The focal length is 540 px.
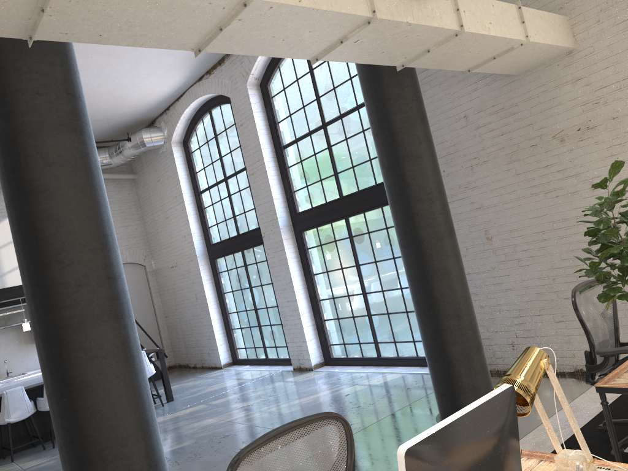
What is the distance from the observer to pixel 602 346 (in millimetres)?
3785

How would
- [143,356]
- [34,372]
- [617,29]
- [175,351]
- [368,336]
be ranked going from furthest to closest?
[175,351], [34,372], [143,356], [368,336], [617,29]

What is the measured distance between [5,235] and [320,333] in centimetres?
527

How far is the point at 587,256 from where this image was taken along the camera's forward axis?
200 inches

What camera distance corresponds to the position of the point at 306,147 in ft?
27.6

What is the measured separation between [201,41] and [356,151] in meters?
4.78

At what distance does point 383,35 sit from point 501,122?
98.0 inches

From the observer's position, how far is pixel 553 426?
13.9 ft

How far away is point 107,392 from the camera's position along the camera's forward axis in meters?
2.85

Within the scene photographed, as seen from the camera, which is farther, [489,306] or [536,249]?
[489,306]

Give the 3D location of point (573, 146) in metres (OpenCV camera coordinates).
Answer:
(2.40, -0.90, 5.03)

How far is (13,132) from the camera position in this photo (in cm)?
286

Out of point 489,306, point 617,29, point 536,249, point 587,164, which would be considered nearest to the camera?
point 617,29

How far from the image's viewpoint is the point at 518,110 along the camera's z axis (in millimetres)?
5383

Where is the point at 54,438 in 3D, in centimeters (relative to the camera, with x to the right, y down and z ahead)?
(-385, 290, 808)

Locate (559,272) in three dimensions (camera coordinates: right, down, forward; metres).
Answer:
(2.40, 0.28, 5.33)

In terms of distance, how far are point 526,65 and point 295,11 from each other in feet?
9.92

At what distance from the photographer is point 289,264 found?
8.74 m

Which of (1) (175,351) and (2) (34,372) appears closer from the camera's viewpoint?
(2) (34,372)

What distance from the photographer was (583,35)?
482 cm

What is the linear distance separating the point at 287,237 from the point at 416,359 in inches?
113

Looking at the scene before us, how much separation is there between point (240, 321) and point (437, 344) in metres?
6.57

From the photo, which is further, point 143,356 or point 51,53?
point 143,356
